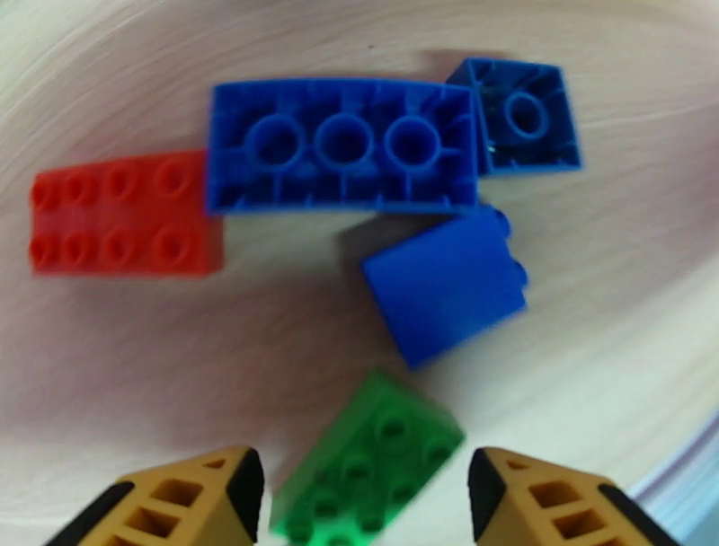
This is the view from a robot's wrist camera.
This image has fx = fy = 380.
<question>So how far is the small square blue brick at pixel 526,117 from point 664,165 in inches? Answer in JSON.</question>
<answer>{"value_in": 3.6}</answer>
<question>What distance separates the small green studded brick at pixel 368,462 from the red studded brick at pixel 122,215 in inches? Answer in JSON.</question>
<answer>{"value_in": 3.6}</answer>
<question>Identify whichever of the small green studded brick at pixel 368,462 and point 661,381 lies farther from the camera. Answer in JSON.</question>
<answer>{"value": "point 661,381"}</answer>
